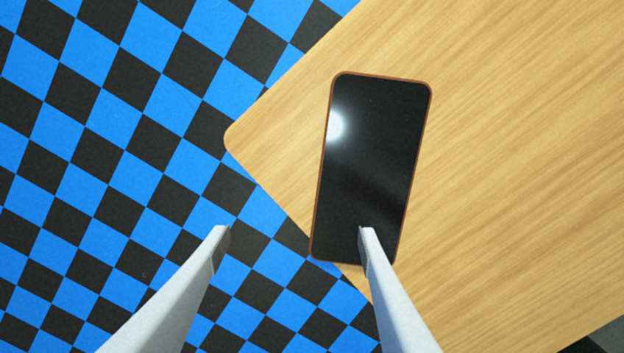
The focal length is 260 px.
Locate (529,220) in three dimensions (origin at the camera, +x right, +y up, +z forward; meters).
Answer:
(0.175, -0.035, 0.213)

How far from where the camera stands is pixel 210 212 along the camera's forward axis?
0.221 meters

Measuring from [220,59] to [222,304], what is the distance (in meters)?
0.208

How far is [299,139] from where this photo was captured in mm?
204

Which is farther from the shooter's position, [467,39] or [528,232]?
[528,232]

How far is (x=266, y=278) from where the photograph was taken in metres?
0.234

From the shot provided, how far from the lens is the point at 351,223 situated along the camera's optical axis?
0.210 metres

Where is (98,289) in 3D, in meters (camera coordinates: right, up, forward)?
(-0.194, -0.103, 0.242)

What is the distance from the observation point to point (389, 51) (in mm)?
188

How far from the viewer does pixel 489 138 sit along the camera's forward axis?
0.199m

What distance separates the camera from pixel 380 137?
0.194 m

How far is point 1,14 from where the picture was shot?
0.190 meters

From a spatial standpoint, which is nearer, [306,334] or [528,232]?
[528,232]

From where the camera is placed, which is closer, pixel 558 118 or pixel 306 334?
pixel 558 118

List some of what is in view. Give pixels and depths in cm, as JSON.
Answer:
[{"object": "phone", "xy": [367, 163], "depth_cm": 19.8}]

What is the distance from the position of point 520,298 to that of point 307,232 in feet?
0.637

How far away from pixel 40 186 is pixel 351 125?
0.259m

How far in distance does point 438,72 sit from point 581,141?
121 mm
